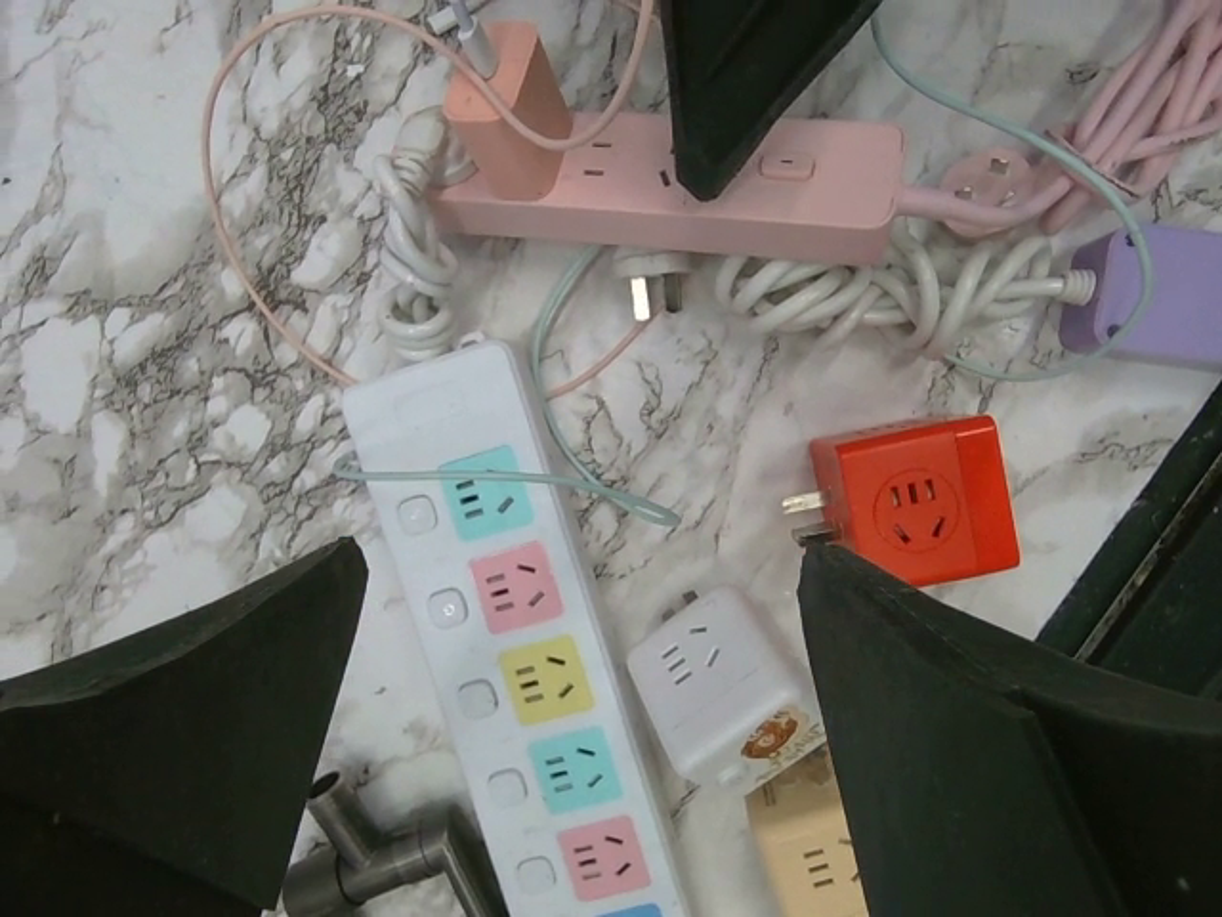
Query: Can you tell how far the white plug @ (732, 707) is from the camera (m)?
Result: It's 0.272 meters away.
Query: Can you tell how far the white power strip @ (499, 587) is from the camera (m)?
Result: It's 0.318 meters away.
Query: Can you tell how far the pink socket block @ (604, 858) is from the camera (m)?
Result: It's 0.324 meters away.
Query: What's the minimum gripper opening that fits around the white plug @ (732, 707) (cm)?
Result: 5.8 centimeters or so.
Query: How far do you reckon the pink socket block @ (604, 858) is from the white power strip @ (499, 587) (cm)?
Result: They're about 12.8 centimeters apart.
